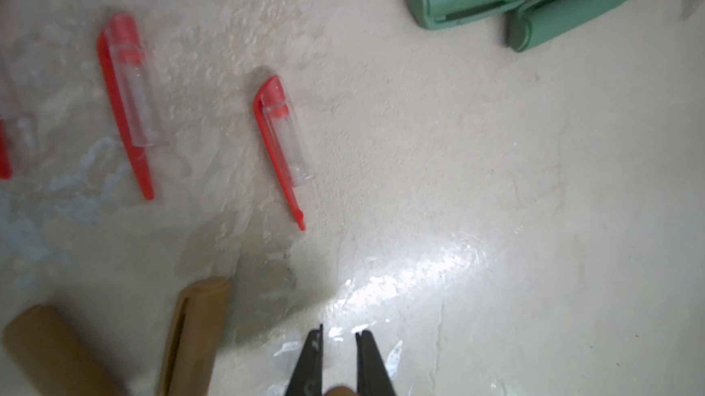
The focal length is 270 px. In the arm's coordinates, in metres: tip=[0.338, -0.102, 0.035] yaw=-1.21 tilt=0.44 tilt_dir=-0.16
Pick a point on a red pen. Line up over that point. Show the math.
Red pen: pixel (274, 113)
Going straight down, the gripper lands at: (327, 315)
Offset right in the image ~ -0.020 m
Offset up in the image ~ 0.076 m
Image right, in the arm's axes = (cos(yaw), sin(yaw)) = (cos(-1.21), sin(-1.21)) = (0.353, -0.936)
Image up, in the arm's axes = (-sin(yaw), cos(yaw)) = (0.936, 0.353)
Move = offset right * image right + offset up * image up = -0.020 * (0.353, -0.936) + 0.076 * (0.936, 0.353) = (0.064, 0.046) m
New position = tip + move = (0.338, -0.102) + (0.064, 0.046) = (0.402, -0.056) m
Distance to move = sqrt(0.064**2 + 0.046**2) = 0.079 m
Lined up already (within 0.02 m)? 0.079 >= 0.02, so no
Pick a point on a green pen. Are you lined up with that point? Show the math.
Green pen: pixel (565, 7)
Going straight down, the gripper lands at: (327, 315)
Offset right in the image ~ 0.097 m
Offset up in the image ~ 0.119 m
Image right, in the arm's axes = (cos(yaw), sin(yaw)) = (cos(-1.21), sin(-1.21)) = (0.353, -0.936)
Image up, in the arm's axes = (-sin(yaw), cos(yaw)) = (0.936, 0.353)
Move = offset right * image right + offset up * image up = 0.097 * (0.353, -0.936) + 0.119 * (0.936, 0.353) = (0.146, -0.049) m
New position = tip + move = (0.338, -0.102) + (0.146, -0.049) = (0.484, -0.151) m
Distance to move = sqrt(0.146**2 + (-0.049)**2) = 0.154 m
Lined up (within 0.02 m)? 0.154 >= 0.02, so no
